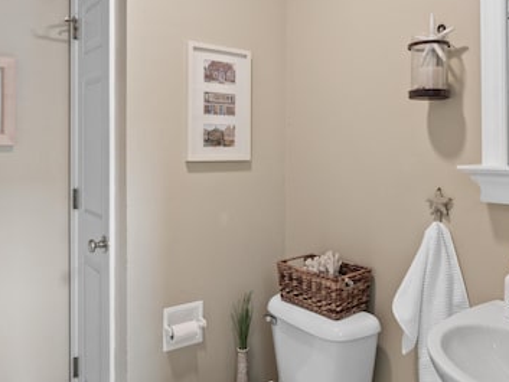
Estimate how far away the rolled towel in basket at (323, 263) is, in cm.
177.7
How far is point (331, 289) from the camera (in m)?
1.712
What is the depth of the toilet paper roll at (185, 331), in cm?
176.9
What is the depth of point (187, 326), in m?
1.785
